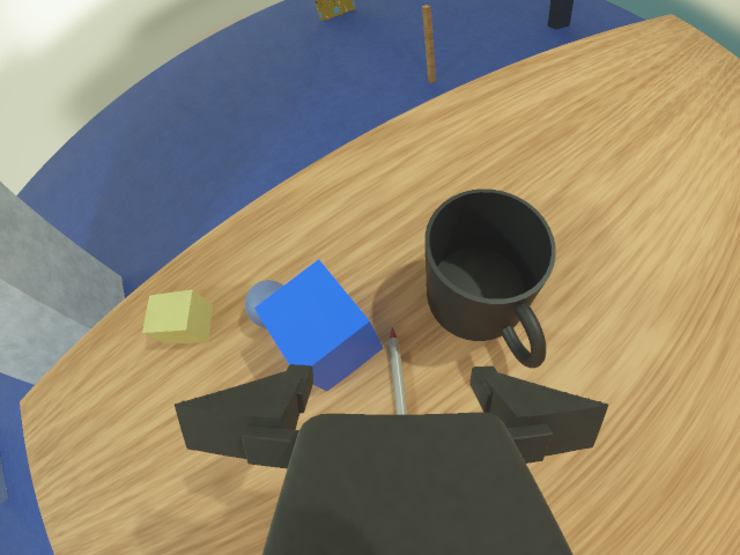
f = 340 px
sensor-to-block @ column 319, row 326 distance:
20.9 cm
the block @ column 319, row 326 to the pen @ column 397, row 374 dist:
7.4 cm
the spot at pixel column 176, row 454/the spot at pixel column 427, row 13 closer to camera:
the spot at pixel column 176, row 454
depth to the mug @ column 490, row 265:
27.5 cm
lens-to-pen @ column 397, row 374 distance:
24.5 cm
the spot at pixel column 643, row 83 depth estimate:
36.8 cm
